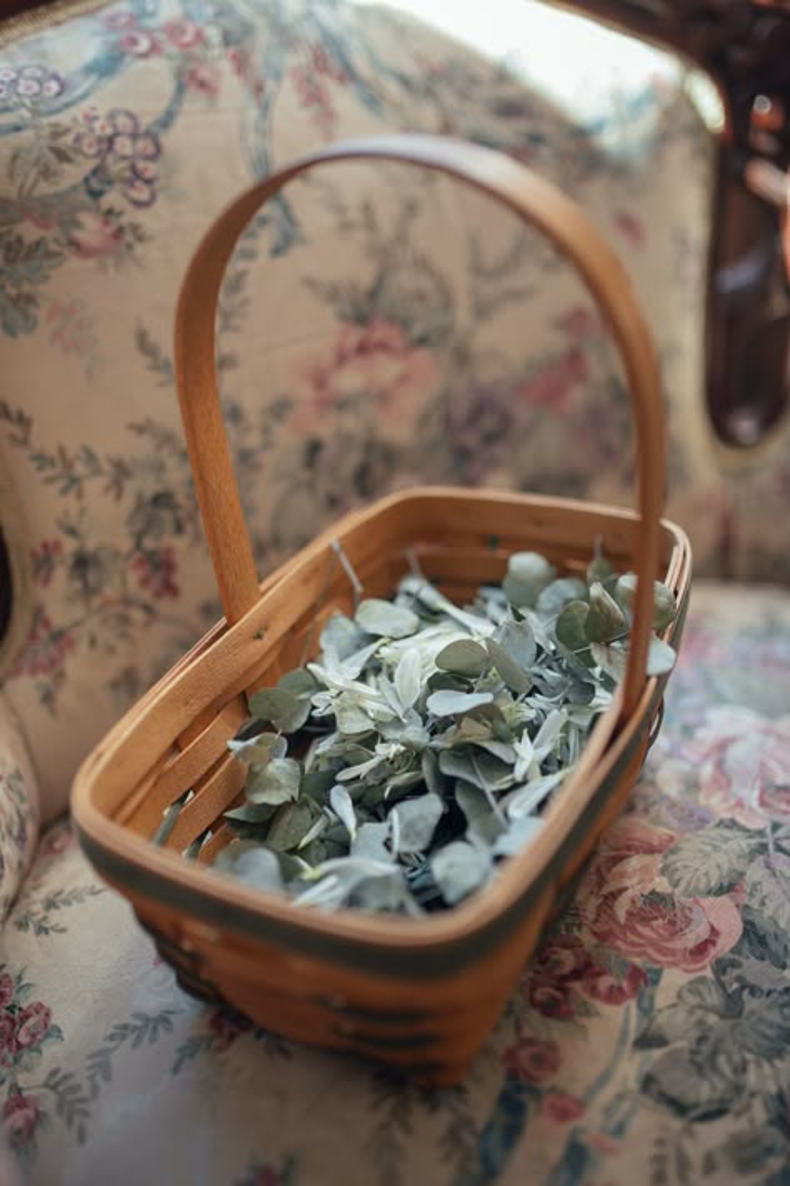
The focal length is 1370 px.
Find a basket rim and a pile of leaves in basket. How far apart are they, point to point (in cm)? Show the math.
Basket rim: pixel (347, 921), depth ≈ 47.7 cm
Pile of leaves in basket: pixel (429, 736), depth ≈ 61.0 cm
Difference in the image plane ≈ 6.0 cm
Depth difference = 61.0 - 47.7 = 13.3 cm
Total distance = √(difference in the image plane² + depth difference²) = √(6.0² + 13.3²) = 14.6 cm
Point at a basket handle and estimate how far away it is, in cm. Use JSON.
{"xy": [530, 211], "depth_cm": 49.6}
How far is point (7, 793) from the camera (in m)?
0.654
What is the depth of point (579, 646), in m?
0.630
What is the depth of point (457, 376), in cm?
83.1
